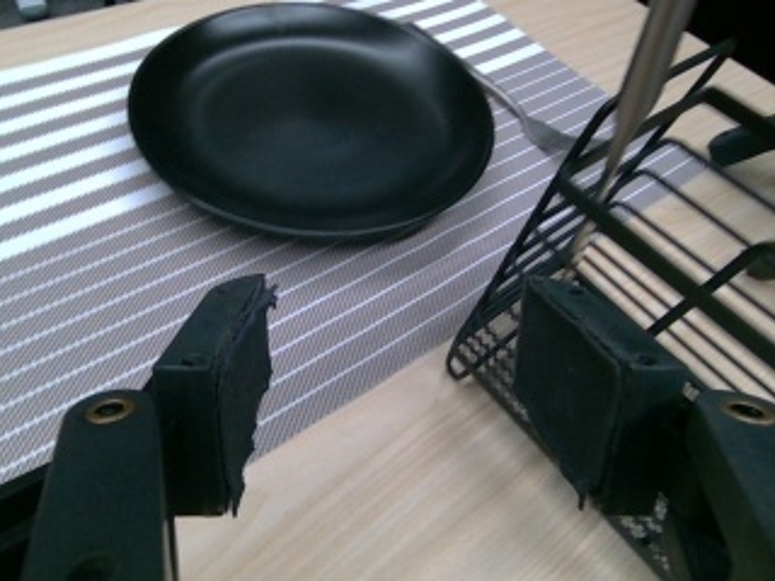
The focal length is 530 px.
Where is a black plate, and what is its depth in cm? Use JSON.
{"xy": [311, 114], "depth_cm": 32.8}
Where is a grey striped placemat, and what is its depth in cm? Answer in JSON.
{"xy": [20, 231], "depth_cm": 26.5}
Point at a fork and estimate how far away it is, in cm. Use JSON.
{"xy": [543, 136], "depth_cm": 35.1}
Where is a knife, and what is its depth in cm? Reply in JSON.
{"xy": [643, 85], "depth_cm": 12.0}
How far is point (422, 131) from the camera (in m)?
0.327
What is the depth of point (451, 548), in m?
0.206
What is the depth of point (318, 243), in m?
0.281
